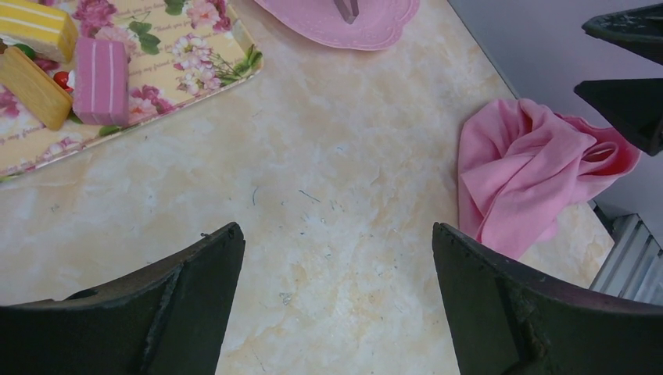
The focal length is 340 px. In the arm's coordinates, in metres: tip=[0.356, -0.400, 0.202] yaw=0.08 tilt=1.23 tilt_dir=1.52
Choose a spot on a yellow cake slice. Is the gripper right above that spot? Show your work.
Yellow cake slice: pixel (37, 25)
Where the gripper would land: (268, 269)
Offset right in the picture ≈ -0.197 m
Offset up in the picture ≈ 0.171 m
Picture right, in the arm's axes = (cos(yaw), sin(yaw)) = (cos(0.08), sin(0.08)) = (0.997, 0.080)
Picture up, in the arm's axes = (-sin(yaw), cos(yaw)) = (-0.080, 0.997)
Move = offset right × picture right + offset up × picture up = -0.197 × (0.997, 0.080) + 0.171 × (-0.080, 0.997) = (-0.210, 0.155) m
New position = tip + move = (0.356, -0.400) + (-0.210, 0.155) = (0.146, -0.245) m
Distance to move = √((-0.210)² + 0.155²) = 0.261 m
Lined up (within 0.02 m)? 0.261 ≥ 0.02, so no
